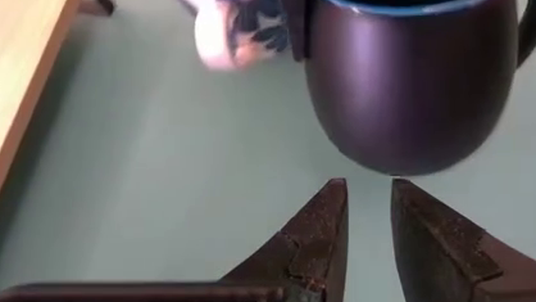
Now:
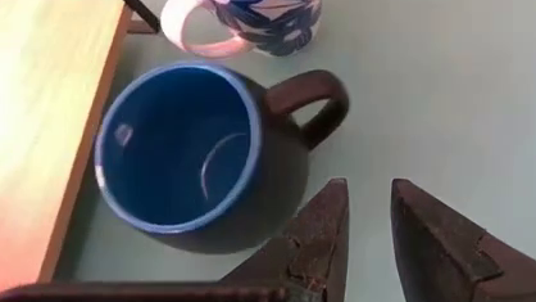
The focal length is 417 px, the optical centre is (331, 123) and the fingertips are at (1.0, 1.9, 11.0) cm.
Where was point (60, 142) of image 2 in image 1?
out of view
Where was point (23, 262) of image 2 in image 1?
out of view
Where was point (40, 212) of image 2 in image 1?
out of view
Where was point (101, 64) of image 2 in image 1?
[44, 42]
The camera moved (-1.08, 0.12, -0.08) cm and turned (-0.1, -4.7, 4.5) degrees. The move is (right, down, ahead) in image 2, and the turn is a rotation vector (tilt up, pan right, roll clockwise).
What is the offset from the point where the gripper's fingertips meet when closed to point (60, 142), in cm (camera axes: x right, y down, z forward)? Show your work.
Same point in image 1: out of view, so can't triangulate
Estimated depth: about 28.0 cm
Right of the camera: about -18.4 cm
Down from the camera: about 1.2 cm
Offset = (right, down, depth) - fingertips = (-18.4, 1.2, 28.0) - (1.0, 1.9, 11.0) = (-19.4, -0.7, 17.0) cm
Would closing now pinch that exact spot? no
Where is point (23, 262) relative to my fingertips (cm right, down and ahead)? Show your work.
Same point in image 1: out of view, so can't triangulate
Estimated depth: about 25.8 cm
Right of the camera: about -19.4 cm
Down from the camera: about 8.7 cm
Offset = (right, down, depth) - fingertips = (-19.4, 8.7, 25.8) - (1.0, 1.9, 11.0) = (-20.4, 6.8, 14.8) cm
Would closing now pinch that exact spot? no
